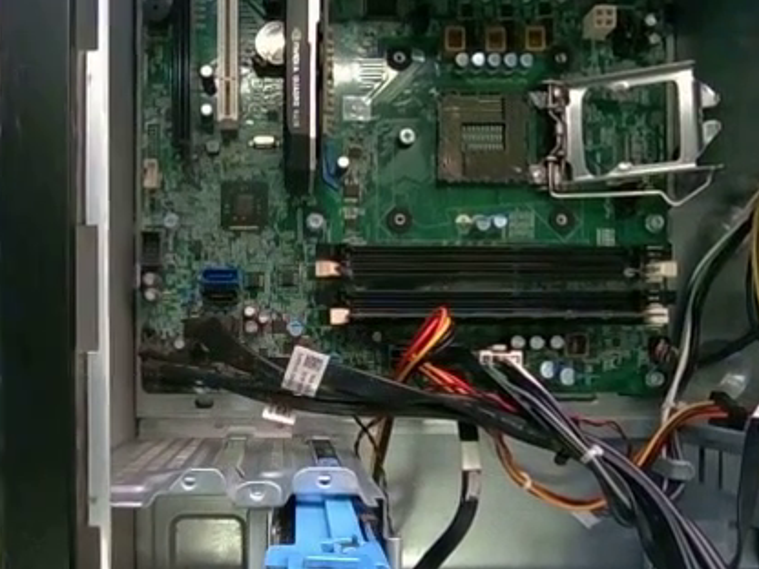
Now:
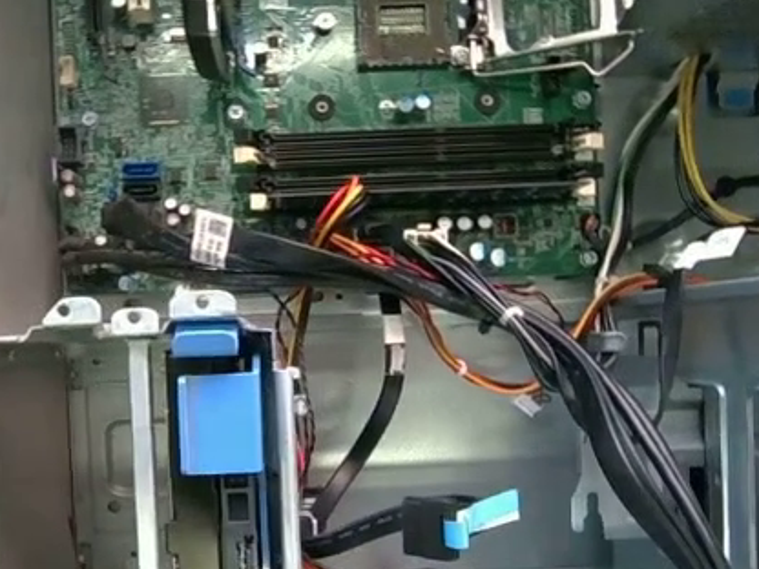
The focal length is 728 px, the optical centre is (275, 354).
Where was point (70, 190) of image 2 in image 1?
[151, 293]
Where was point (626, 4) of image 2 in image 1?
[707, 139]
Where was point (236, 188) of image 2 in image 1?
[312, 296]
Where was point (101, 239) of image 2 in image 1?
[179, 343]
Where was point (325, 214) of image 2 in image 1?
[415, 347]
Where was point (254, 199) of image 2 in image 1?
[334, 314]
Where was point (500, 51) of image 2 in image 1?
[578, 175]
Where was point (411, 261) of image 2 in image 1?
[491, 391]
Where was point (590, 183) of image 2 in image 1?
[663, 311]
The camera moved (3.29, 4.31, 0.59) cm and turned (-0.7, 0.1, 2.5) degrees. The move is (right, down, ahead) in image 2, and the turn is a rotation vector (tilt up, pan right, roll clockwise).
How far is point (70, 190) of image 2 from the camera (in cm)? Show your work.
Same point in image 1: (151, 293)
Lens distortion: small
Without the rotation = (151, 293) rotated by (0.7, -0.1, -2.5) degrees = (147, 290)
Shift in y = 290 - 190 = 100 px
Pixels from centre = 290 - 354 = -64 px
Depth = (focal length * move down - pixels from centre * move ahead) / shift = (728 * 4.31 - (-64) * 0.59) / 100 = (3137.68 - (-37.76)) / 100 = 3175.44 / 100 = 31.8 cm
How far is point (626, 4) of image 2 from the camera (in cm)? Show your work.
Same point in image 1: (707, 139)
Lens distortion: small
Without the rotation = (707, 139) rotated by (0.7, -0.1, -2.5) degrees = (697, 111)
Shift in y = 111 - 4 = 107 px
Pixels from centre = 111 - 354 = -243 px
Depth = (focal length * move down - pixels from centre * move ahead) / shift = (728 * 4.31 - (-243) * 0.59) / 107 = (3137.68 - (-143.37)) / 107 = 3281.05 / 107 = 30.7 cm
